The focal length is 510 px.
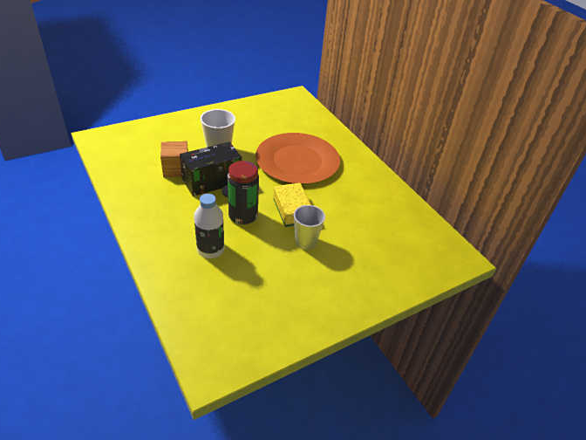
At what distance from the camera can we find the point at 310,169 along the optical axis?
130.4 centimetres

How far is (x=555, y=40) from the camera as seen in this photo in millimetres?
898

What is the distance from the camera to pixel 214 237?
3.376 ft

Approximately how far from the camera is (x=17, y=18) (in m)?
2.104

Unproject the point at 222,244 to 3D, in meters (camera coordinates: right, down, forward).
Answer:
(-0.146, 0.050, 1.063)

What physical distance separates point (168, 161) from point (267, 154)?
25.5cm

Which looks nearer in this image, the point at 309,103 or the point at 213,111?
the point at 213,111

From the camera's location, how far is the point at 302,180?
1257 millimetres

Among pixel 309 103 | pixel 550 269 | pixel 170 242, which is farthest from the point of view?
pixel 550 269

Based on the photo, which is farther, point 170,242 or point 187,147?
point 187,147

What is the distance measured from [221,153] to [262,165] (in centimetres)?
12.3

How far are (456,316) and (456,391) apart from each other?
1.595 feet

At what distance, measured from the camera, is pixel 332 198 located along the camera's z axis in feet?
4.047

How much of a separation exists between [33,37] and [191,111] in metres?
1.158

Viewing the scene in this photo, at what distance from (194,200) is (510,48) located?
2.467 feet

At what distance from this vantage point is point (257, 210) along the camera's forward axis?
1146mm

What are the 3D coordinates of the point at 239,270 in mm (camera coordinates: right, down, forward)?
(-110, 103, 1048)

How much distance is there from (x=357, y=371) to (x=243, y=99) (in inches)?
39.03

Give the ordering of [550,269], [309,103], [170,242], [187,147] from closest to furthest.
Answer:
[170,242]
[187,147]
[309,103]
[550,269]

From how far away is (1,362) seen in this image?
1.707 meters

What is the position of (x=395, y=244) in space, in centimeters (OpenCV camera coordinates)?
(23.1, 5.4, 113.4)

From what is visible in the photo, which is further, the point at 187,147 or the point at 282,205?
the point at 187,147

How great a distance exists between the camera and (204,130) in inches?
49.72
